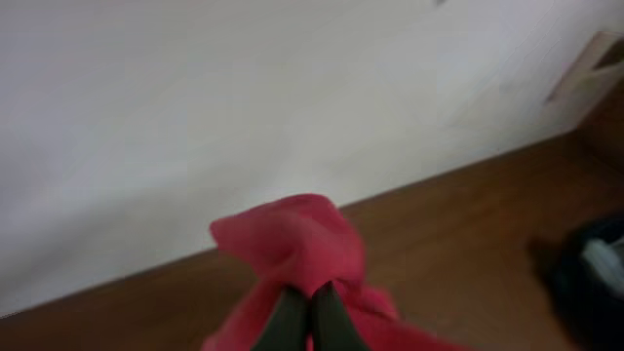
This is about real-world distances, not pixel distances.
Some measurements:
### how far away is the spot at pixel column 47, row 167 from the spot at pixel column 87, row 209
6.6 centimetres.

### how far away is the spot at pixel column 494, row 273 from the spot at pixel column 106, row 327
54.2 centimetres.

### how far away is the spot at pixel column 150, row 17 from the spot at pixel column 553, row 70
57.7 centimetres.

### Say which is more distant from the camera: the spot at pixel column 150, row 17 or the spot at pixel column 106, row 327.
The spot at pixel column 106, row 327.

